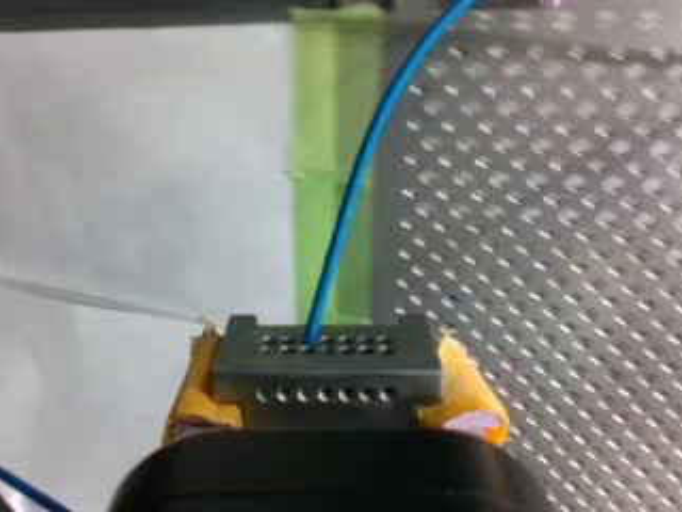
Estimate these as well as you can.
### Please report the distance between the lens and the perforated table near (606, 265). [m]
That's 0.38 meters.

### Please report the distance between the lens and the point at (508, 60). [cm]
Estimated at 35 centimeters.

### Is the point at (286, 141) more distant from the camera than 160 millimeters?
yes

